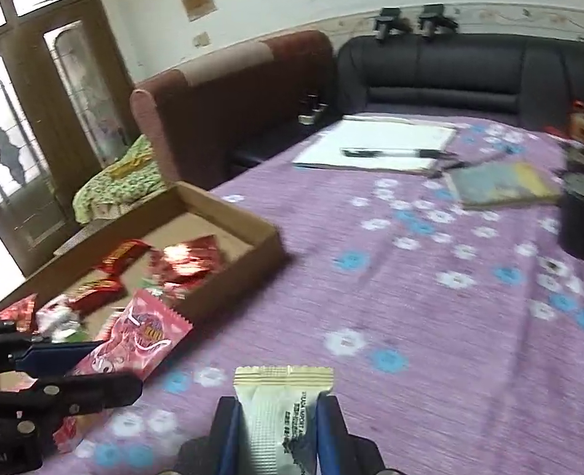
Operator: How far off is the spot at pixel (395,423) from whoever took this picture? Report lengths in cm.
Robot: 17.8
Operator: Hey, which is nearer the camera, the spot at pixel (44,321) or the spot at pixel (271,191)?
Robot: spot at pixel (44,321)
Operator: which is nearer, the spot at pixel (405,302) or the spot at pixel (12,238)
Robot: spot at pixel (405,302)
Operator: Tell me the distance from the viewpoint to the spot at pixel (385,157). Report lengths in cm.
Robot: 47.8
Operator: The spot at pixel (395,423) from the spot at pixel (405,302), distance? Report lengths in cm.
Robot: 9.4
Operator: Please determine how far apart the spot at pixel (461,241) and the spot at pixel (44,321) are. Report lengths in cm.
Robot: 38.9
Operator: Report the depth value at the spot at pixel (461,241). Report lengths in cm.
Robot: 29.8
